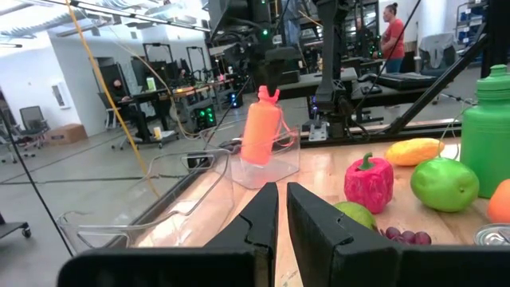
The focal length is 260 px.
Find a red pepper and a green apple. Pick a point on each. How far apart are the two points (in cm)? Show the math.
Red pepper: pixel (369, 174), depth ≈ 38.3 cm
Green apple: pixel (445, 183), depth ≈ 35.4 cm
Difference in the image plane ≈ 9.4 cm
Depth difference = 38.3 − 35.4 = 2.9 cm
Distance = √(difference in the image plane² + depth difference²) = √(9.4² + 2.9²) = 9.8 cm
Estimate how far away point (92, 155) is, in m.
4.446
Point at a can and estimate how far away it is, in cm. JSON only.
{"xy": [492, 234], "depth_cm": 28.5}
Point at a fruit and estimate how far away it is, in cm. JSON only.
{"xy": [355, 210], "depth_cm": 31.5}
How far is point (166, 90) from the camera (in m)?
4.178
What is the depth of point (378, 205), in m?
0.390
